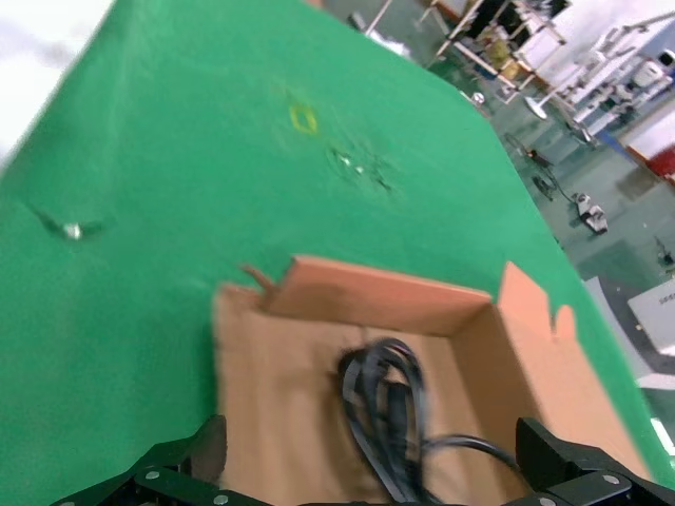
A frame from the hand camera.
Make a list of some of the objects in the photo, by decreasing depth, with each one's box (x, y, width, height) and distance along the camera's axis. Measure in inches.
cardboard box: [215, 256, 434, 250], 12.6 in
black cable: [339, 337, 181, 167], 9.5 in

